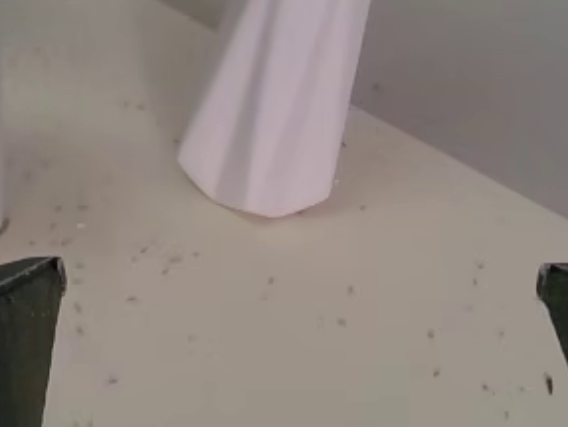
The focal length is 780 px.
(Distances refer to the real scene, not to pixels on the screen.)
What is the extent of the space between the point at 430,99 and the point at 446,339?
177 mm

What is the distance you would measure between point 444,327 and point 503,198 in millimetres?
105

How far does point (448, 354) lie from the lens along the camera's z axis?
13.29 inches

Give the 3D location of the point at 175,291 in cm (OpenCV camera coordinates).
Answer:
(-4.5, 3.2, 32.5)

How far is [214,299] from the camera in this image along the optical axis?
1.074ft

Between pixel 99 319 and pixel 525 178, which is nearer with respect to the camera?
pixel 99 319

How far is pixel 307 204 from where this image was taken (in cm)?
36.9

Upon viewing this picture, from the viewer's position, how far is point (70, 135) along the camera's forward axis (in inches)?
14.70

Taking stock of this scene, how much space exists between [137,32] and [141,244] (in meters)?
0.16

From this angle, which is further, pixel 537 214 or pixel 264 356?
pixel 537 214

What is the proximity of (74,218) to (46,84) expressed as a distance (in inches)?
3.69

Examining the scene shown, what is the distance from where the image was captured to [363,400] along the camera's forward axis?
31.0 centimetres

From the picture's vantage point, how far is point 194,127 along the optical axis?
34.5cm

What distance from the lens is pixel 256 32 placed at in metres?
0.30

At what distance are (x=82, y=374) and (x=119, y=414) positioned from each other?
0.02 meters

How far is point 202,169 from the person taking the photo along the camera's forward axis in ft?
1.14

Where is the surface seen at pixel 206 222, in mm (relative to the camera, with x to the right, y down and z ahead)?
(-35, 4, 357)

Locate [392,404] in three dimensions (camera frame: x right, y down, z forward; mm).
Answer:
(43, 75, 313)

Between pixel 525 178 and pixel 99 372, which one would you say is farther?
pixel 525 178

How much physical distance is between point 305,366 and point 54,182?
13.9cm

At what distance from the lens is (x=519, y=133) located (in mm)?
470
